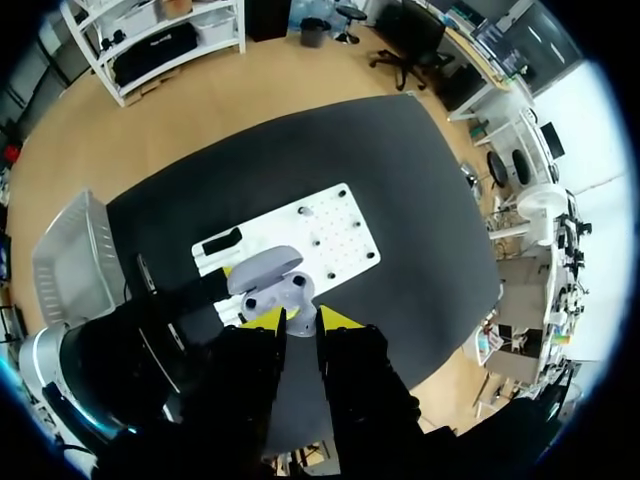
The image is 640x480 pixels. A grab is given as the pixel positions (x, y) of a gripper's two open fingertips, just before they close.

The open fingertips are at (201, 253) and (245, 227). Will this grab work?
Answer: Yes

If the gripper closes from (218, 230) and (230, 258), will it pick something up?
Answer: Yes

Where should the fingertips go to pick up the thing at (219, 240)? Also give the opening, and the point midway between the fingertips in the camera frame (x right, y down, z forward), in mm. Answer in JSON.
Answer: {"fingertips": [[219, 231], [229, 256]], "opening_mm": 43, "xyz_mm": [-134, 18, 324]}

